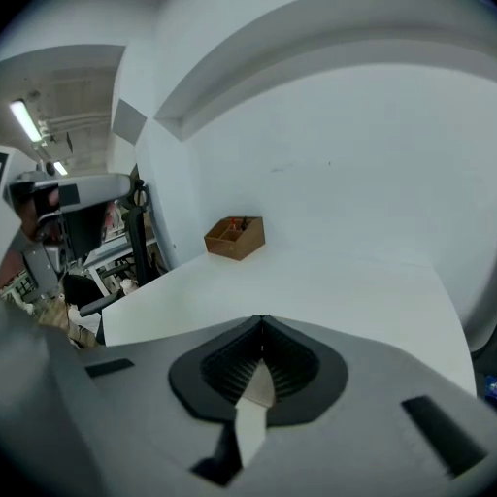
The box — real length? Answer: 9.3 in
From the camera, how far is the box? Answer: 19.7 in
